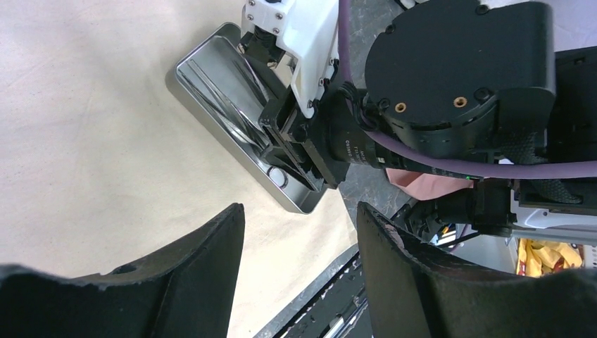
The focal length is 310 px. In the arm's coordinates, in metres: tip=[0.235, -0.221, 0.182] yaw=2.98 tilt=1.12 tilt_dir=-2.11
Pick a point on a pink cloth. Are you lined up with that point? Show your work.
Pink cloth: pixel (426, 186)
Spot straight below the gripper: (190, 206)
Error right in the image: about 0.366 m
Error up in the image: about 0.027 m
Image right, in the arm's axes = (cos(yaw), sin(yaw)) = (cos(2.98), sin(2.98)) = (-0.987, 0.161)
Image up, in the arm's axes = (-sin(yaw), cos(yaw)) = (-0.161, -0.987)
Move = error right * image right + error up * image up = 0.366 * (-0.987, 0.161) + 0.027 * (-0.161, -0.987) = (-0.366, 0.032) m
Target = tip + move = (0.235, -0.221) + (-0.366, 0.032) = (-0.131, -0.189) m
Distance to move = sqrt((-0.366)^2 + 0.032^2) = 0.367 m
Lined up (within 0.02 m)? 0.367 >= 0.02, so no
